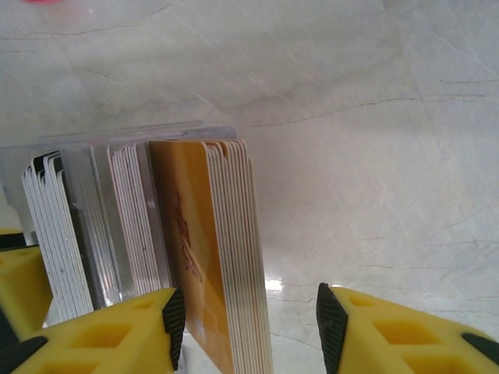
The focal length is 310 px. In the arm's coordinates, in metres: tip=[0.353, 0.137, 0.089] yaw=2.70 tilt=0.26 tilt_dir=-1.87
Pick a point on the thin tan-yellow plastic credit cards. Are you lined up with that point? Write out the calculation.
Thin tan-yellow plastic credit cards: pixel (199, 234)
Spot straight below the gripper: (250, 301)
Gap right in the image ≈ -0.017 m
Gap up in the image ≈ 0.019 m
Image right, in the arm's axes = (cos(yaw), sin(yaw)) = (cos(2.70), sin(2.70)) = (-0.904, 0.427)
Image up, in the arm's axes = (-sin(yaw), cos(yaw)) = (-0.427, -0.904)
Move = gap right · image right + gap up · image up = -0.017 · (-0.904, 0.427) + 0.019 · (-0.427, -0.904) = (0.007, -0.024) m
Goal = tip + move = (0.353, 0.137) + (0.007, -0.024) = (0.360, 0.113) m
Distance to move = √(0.007² + (-0.024)²) = 0.025 m
Lined up (within 0.02 m)? 0.025 ≥ 0.02, so no
